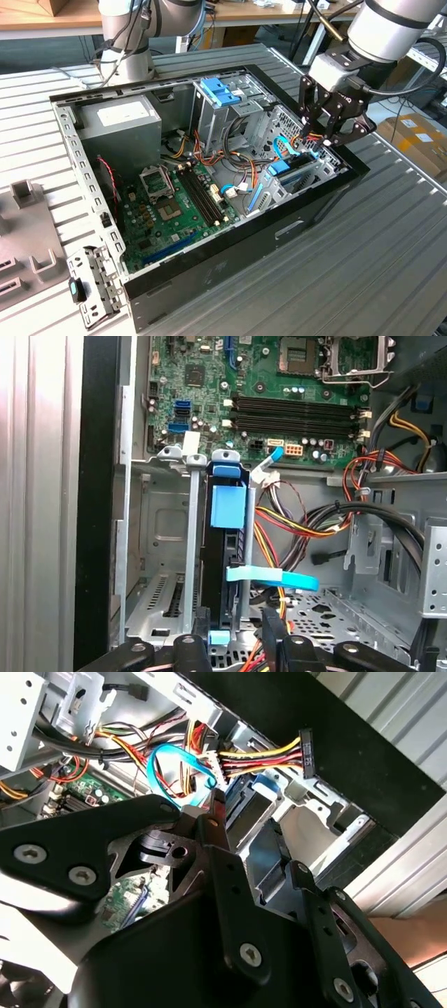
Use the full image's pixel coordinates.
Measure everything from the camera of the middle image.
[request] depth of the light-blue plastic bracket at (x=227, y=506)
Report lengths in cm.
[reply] 18.0 cm
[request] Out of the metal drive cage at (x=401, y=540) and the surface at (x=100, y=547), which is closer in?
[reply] the surface at (x=100, y=547)
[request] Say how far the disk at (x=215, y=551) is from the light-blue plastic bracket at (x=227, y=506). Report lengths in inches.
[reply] 1.2 in
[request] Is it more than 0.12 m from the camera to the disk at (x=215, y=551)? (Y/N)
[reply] Y
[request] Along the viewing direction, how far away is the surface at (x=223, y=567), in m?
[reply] 0.186 m
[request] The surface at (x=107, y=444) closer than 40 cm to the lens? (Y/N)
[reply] Y
